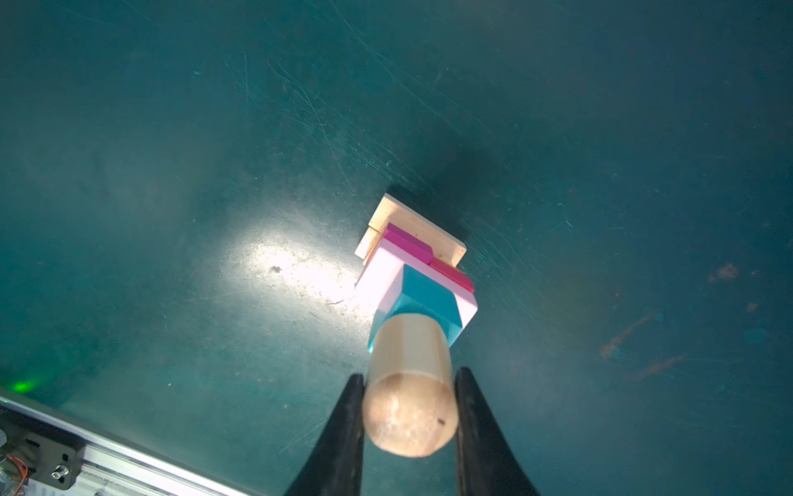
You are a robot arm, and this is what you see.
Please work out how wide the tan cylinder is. 2.6 cm
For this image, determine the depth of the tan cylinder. 7.9 cm
